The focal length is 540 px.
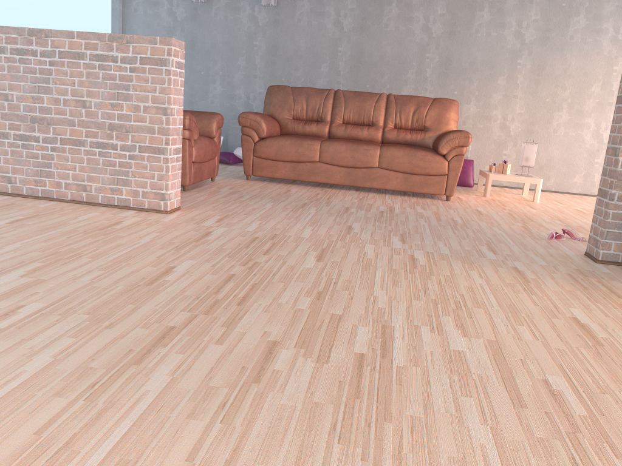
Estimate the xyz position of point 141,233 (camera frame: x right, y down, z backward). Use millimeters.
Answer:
(-895, 2, -2851)

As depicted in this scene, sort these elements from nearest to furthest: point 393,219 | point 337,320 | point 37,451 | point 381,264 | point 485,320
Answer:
1. point 37,451
2. point 337,320
3. point 485,320
4. point 381,264
5. point 393,219

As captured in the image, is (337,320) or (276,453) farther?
(337,320)

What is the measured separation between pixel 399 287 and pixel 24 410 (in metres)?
1.51

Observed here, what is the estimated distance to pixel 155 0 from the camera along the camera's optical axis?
22.1 ft

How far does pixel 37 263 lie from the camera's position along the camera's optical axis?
87.3 inches

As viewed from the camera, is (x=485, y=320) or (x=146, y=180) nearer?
(x=485, y=320)

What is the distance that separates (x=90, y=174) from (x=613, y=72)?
5742 mm

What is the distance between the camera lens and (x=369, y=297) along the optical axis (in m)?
2.15

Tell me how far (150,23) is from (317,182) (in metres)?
3.27

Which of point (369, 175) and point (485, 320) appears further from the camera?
point (369, 175)

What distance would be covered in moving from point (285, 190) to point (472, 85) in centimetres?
298

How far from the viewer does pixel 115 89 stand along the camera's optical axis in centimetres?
328

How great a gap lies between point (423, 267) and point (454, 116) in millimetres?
3334

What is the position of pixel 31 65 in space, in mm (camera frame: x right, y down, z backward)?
(-1724, -1034, -3327)

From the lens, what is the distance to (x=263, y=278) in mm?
2272

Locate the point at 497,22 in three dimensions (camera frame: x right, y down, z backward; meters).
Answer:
(2.15, -2.42, -6.21)

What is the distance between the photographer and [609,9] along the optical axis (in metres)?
6.01

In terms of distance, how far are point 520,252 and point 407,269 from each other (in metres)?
0.95

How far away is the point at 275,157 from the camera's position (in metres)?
5.13

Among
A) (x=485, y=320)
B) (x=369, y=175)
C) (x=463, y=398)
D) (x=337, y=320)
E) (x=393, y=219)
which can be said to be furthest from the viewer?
(x=369, y=175)

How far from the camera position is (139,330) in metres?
1.66

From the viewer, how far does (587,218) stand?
4667 millimetres
